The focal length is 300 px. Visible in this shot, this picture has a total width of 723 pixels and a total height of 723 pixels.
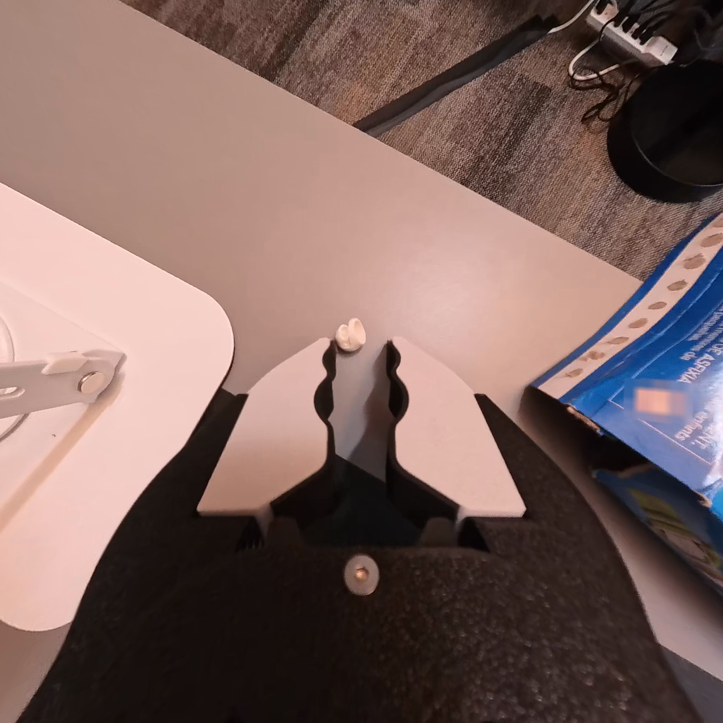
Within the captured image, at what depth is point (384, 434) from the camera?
143mm

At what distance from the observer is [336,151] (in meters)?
0.156

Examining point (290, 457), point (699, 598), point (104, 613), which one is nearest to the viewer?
point (104, 613)

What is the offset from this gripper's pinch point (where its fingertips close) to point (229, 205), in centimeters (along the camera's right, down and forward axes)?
(-6.7, -7.1, 1.0)

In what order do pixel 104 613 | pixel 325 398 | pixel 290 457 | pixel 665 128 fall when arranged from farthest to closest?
pixel 665 128, pixel 325 398, pixel 290 457, pixel 104 613

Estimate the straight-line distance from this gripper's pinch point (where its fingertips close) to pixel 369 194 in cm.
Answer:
7.7

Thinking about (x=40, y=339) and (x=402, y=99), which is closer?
(x=40, y=339)

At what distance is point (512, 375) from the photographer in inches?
5.67

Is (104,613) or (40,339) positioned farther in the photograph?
(40,339)

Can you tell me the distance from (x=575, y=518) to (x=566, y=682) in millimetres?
29

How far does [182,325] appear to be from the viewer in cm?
14.5

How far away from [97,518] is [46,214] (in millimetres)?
149

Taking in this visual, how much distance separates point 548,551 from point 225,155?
0.203 metres

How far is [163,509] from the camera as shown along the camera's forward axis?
0.206 ft

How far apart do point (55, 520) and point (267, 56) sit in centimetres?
132.0

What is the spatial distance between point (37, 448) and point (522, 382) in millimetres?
229

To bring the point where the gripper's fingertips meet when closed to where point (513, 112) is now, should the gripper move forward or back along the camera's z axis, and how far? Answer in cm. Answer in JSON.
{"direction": "forward", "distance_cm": 77.2}

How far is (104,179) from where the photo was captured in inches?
6.17

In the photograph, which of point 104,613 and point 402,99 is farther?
point 402,99

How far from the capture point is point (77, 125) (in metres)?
0.160

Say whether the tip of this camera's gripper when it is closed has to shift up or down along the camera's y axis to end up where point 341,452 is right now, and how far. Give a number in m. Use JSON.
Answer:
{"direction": "down", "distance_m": 0.051}

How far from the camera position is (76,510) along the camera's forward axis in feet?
0.452

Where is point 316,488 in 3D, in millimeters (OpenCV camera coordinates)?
(-10, 29, 70)

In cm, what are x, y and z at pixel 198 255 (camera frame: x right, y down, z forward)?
(-8.2, -5.3, 15.2)

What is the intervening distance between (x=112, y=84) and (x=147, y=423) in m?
0.181

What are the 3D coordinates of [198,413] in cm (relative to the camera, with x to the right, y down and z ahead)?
(-7.6, 2.4, 14.1)

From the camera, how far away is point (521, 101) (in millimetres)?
918
